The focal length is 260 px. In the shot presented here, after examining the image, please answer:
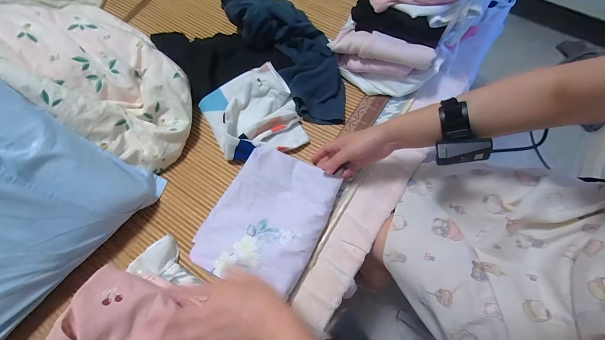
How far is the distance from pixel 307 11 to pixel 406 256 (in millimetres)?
664

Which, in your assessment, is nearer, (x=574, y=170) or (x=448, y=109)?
(x=448, y=109)

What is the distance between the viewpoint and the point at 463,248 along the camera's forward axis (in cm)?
44.0

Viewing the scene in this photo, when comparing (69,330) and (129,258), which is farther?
(129,258)

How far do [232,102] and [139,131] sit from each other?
0.197 meters

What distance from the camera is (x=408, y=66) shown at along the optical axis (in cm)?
52.8

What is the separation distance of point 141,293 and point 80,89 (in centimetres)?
41.9

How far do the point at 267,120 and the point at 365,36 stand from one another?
0.909 ft

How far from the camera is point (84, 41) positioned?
0.532 m

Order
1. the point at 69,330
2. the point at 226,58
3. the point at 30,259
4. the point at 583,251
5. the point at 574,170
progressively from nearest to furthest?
the point at 69,330 < the point at 583,251 < the point at 30,259 < the point at 226,58 < the point at 574,170

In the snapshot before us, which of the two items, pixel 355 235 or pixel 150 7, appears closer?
pixel 355 235

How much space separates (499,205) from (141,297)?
1.947ft

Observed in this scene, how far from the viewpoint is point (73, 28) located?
54.6cm

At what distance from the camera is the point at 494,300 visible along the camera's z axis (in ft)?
1.276

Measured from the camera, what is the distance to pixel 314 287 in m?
0.459

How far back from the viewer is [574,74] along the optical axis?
31.1 cm

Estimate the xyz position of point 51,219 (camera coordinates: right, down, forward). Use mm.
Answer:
(-407, 80, 419)

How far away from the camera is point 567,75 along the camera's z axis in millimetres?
315

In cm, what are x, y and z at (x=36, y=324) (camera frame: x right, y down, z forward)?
(-49.2, 28.6, 47.9)

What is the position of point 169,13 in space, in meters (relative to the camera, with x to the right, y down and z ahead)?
(-0.392, -0.462, 0.762)

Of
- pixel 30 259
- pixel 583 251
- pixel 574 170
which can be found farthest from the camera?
pixel 574 170

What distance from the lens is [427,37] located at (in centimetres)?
52.1

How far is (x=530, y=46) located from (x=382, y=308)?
1.411 meters
